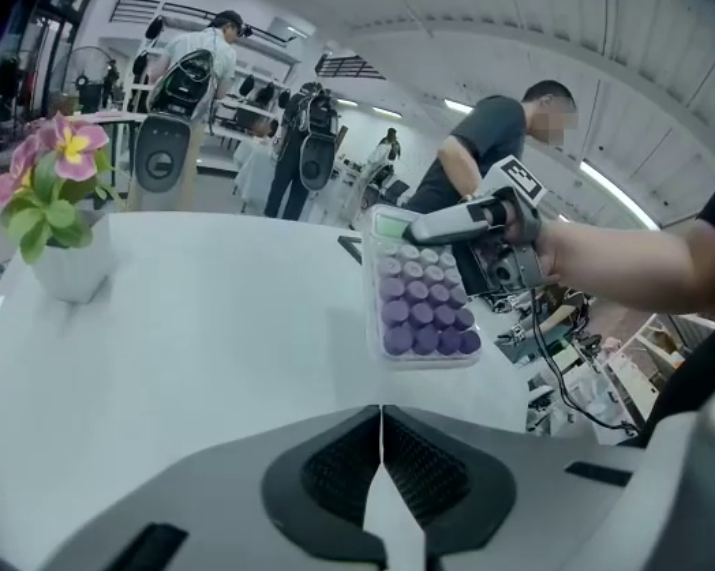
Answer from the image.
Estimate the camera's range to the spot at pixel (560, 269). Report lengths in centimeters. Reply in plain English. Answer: The depth of the spot at pixel (560, 269) is 19.2 centimetres.
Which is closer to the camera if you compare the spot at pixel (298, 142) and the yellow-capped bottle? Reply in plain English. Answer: I can't answer that: there isn't a yellow-capped bottle in the photo.
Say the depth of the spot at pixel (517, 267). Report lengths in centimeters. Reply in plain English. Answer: In this image, the depth of the spot at pixel (517, 267) is roughly 19.0 centimetres.
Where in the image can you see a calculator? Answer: (420, 308)
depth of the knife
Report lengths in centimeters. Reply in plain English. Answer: I'd need a view that shows the knife, and this one doesn't.
